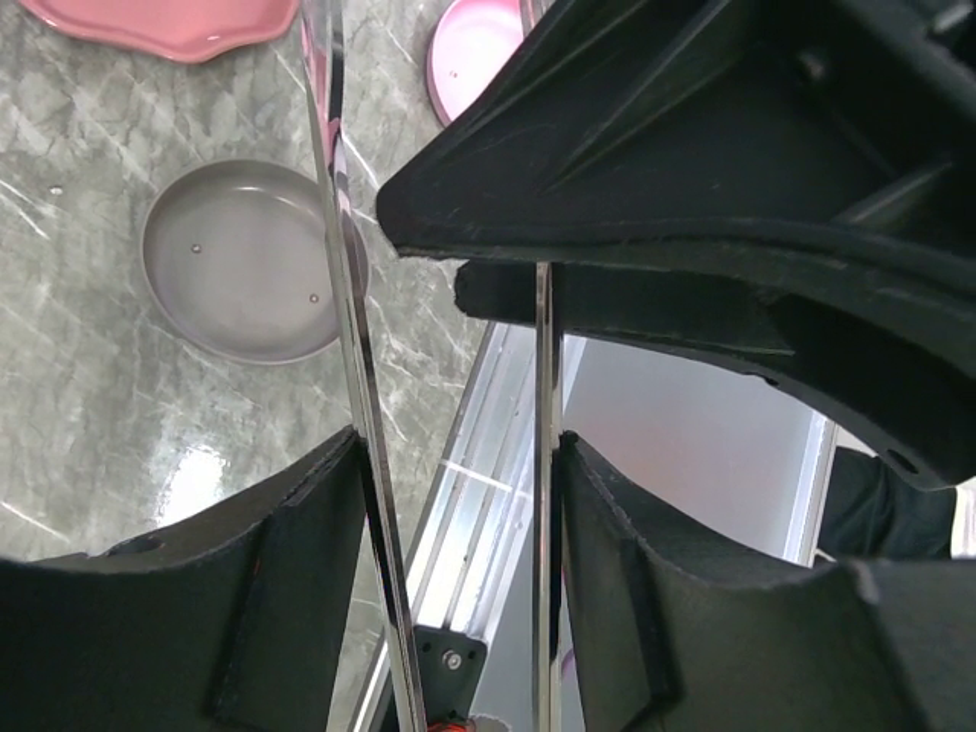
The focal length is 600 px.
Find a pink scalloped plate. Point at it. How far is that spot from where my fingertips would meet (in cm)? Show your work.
Where the fingertips would meet: pixel (462, 441), depth ≈ 14.9 cm
Pink scalloped plate: pixel (188, 31), depth ≈ 29.9 cm
Forward = object depth - fingertip depth = 29.9 - 14.9 = 15.0 cm
Right of the fingertips ≈ -14.5 cm
Down from the fingertips ≈ -18.9 cm
Total distance = √(forward² + right² + down²) = √(15.0² + (-14.5)² + (-18.9)²) = 28.2 cm
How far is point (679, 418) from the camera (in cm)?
57.0
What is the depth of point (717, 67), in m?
0.10
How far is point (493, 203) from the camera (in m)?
0.11
